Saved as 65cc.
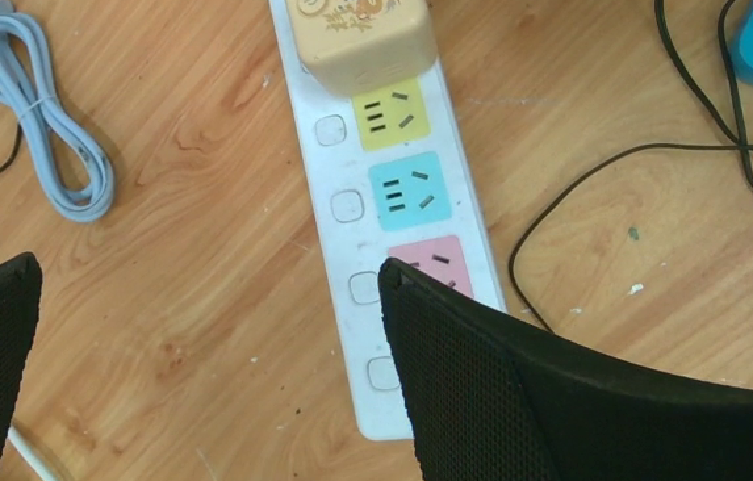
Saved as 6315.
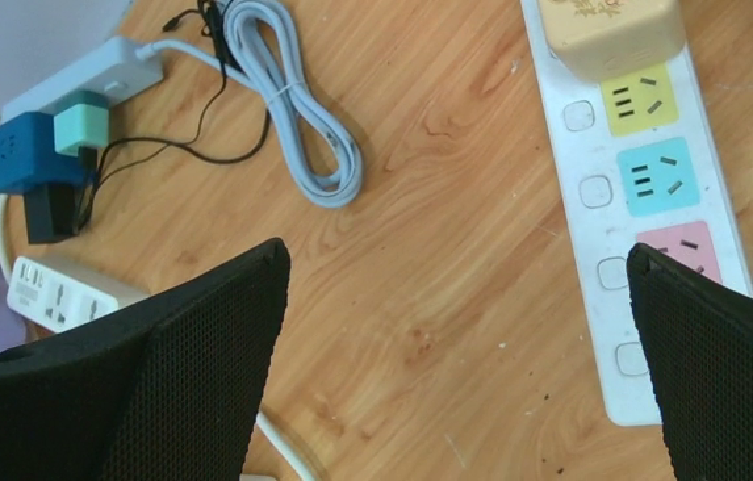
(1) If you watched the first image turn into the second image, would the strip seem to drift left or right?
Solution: Right
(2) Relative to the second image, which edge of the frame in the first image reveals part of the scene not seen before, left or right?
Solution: Right
